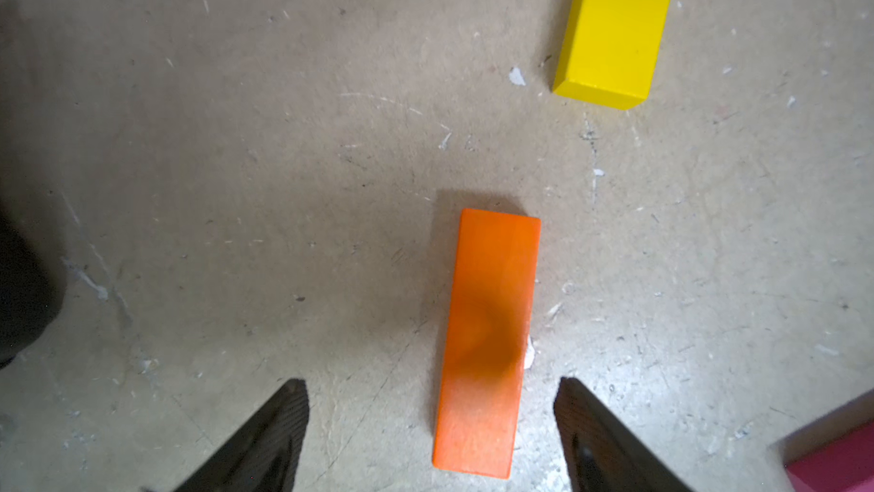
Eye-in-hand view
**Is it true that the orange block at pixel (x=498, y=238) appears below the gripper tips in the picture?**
No.

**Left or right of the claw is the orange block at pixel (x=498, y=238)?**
Right.

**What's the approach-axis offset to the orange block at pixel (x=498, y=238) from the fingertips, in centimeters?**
About 3.7 cm.

